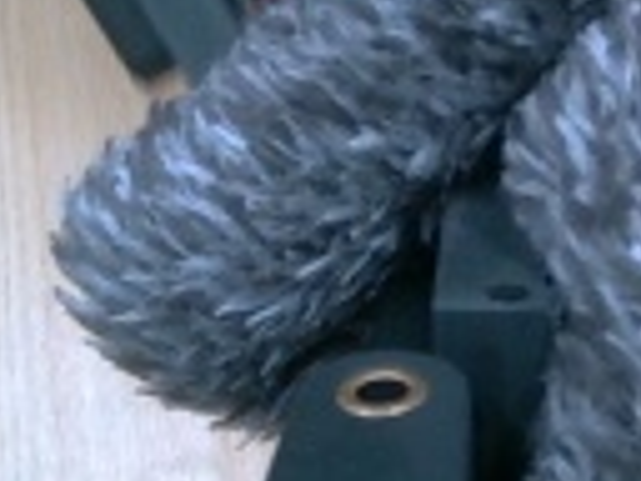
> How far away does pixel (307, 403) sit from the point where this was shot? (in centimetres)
7.1
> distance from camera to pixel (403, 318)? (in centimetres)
8.8
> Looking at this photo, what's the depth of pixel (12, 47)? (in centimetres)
26.9
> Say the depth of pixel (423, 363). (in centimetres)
7.4
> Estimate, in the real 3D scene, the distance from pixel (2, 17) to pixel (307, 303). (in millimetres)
208
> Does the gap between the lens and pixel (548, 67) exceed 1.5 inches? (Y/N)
Y
